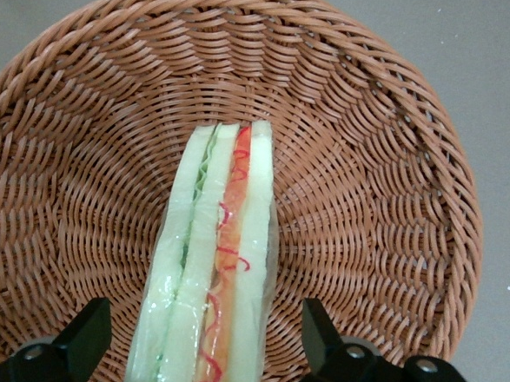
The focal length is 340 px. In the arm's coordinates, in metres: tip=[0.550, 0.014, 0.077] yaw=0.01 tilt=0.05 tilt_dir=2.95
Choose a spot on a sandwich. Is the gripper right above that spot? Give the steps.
Sandwich: at (215, 270)
Spot straight below the gripper: (209, 304)
Offset right in the picture ≈ 0.005 m
Offset up in the picture ≈ 0.025 m
Picture right, in the arm's axes = (cos(yaw), sin(yaw)) = (cos(0.01), sin(0.01)) = (1.000, 0.010)
Picture up, in the arm's axes = (-sin(yaw), cos(yaw)) = (-0.010, 1.000)
Move = offset right × picture right + offset up × picture up = 0.005 × (1.000, 0.010) + 0.025 × (-0.010, 1.000) = (0.005, 0.025) m
Goal = tip + move = (0.550, 0.014) + (0.005, 0.025) = (0.555, 0.039) m
Length of the move = √(0.005² + 0.025²) = 0.025 m
Lined up (within 0.02 m)? 0.025 ≥ 0.02, so no
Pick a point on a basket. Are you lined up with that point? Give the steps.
Basket: at (371, 157)
Spot straight below the gripper: (209, 304)
Offset right in the picture ≈ 0.094 m
Offset up in the picture ≈ 0.068 m
Picture right, in the arm's axes = (cos(yaw), sin(yaw)) = (cos(0.01), sin(0.01)) = (1.000, 0.010)
Picture up, in the arm's axes = (-sin(yaw), cos(yaw)) = (-0.010, 1.000)
Move = offset right × picture right + offset up × picture up = 0.094 × (1.000, 0.010) + 0.068 × (-0.010, 1.000) = (0.093, 0.069) m
Goal = tip + move = (0.550, 0.014) + (0.093, 0.069) = (0.643, 0.083) m
Length of the move = √(0.093² + 0.069²) = 0.116 m
Lined up (within 0.02 m)? 0.116 ≥ 0.02, so no
